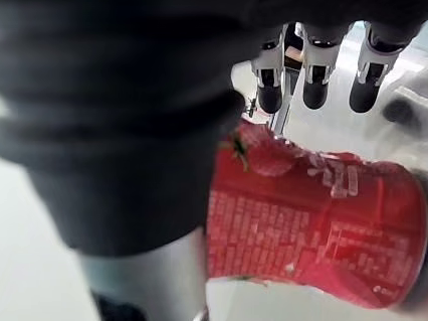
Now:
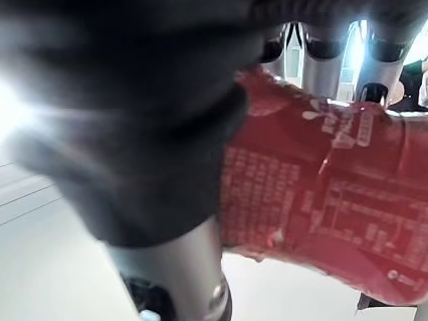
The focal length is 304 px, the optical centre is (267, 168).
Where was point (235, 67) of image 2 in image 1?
on the gripper
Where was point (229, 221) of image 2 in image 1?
moved
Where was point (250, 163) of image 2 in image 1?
moved
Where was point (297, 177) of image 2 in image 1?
moved
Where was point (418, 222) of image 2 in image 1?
moved
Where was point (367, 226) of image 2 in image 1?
moved
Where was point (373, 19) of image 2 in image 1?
on the gripper
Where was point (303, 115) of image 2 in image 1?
moved
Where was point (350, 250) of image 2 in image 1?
moved
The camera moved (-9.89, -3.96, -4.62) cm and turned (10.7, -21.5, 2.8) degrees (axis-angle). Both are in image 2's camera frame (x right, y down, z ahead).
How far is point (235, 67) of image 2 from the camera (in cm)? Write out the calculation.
Same point in image 1: it moves with the camera, so can't triangulate
Depth ≈ 6.1 cm
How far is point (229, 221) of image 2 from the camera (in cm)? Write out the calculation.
Same point in image 1: it moved, so can't triangulate
Depth ≈ 9.4 cm
